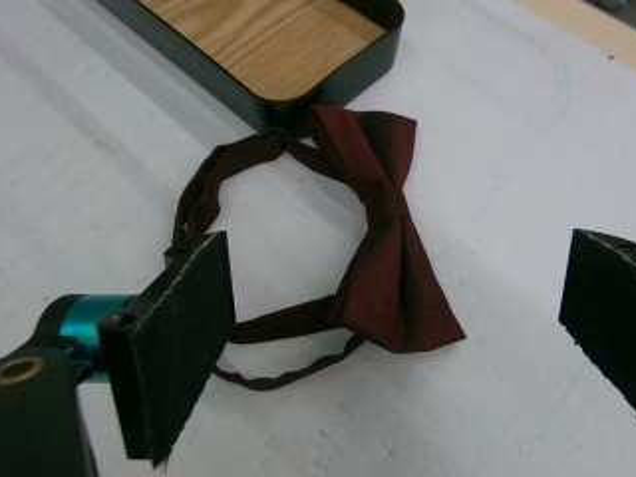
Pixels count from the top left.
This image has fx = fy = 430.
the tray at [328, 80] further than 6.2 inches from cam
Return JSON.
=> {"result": true}
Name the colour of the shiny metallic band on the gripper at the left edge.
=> Teal blue
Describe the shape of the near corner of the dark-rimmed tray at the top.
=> The corner is rounded.
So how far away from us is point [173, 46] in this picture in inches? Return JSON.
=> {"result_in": 8.9}
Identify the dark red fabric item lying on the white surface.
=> It is a bow tie with a neck strap.
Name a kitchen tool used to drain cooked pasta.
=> A colander
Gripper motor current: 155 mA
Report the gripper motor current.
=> The gripper motor current is 155 mA.
